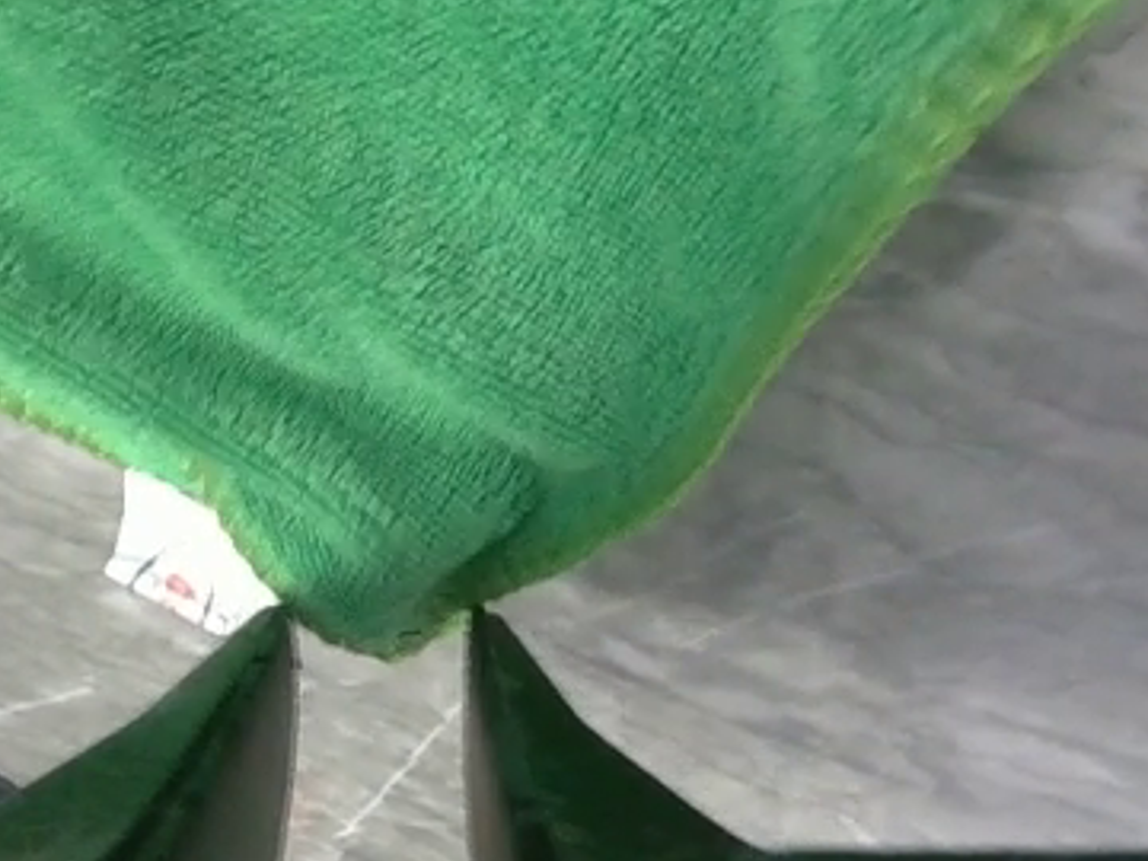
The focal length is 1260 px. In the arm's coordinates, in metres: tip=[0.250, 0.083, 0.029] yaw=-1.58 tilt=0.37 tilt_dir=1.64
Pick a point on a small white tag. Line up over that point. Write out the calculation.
Small white tag: at (173, 556)
Spot straight below the gripper: (378, 635)
Error right in the picture ≈ -0.040 m
Error up in the picture ≈ -0.025 m, ignoring height (the point only appears above the landing spot because of the viewpoint)
Picture right, in the arm's axes = (cos(yaw), sin(yaw)) = (cos(-1.58), sin(-1.58)) = (-0.009, -1.000)
Picture up, in the arm's axes = (-sin(yaw), cos(yaw)) = (1.000, -0.009)
Move = error right × picture right + error up × picture up = -0.040 × (-0.009, -1.000) + (-0.025) × (1.000, -0.009) = (-0.025, 0.040) m
Goal = tip + move = (0.250, 0.083) + (-0.025, 0.040) = (0.225, 0.123) m
Length of the move = √((-0.025)² + 0.040²) = 0.047 m
Already lined up (within 0.02 m)? 0.047 ≥ 0.02, so no
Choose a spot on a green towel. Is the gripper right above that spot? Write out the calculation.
Green towel: at (371, 125)
Spot straight below the gripper: (378, 635)
Error right in the picture ≈ -0.003 m
Error up in the picture ≈ 0.062 m
Picture right, in the arm's axes = (cos(yaw), sin(yaw)) = (cos(-1.58), sin(-1.58)) = (-0.009, -1.000)
Picture up, in the arm's axes = (-sin(yaw), cos(yaw)) = (1.000, -0.009)
Move = error right × picture right + error up × picture up = -0.003 × (-0.009, -1.000) + 0.062 × (1.000, -0.009) = (0.062, 0.002) m
Goal = tip + move = (0.250, 0.083) + (0.062, 0.002) = (0.312, 0.085) m
Length of the move = √(0.062² + 0.002²) = 0.062 m
Lined up (within 0.02 m)? 0.062 ≥ 0.02, so no
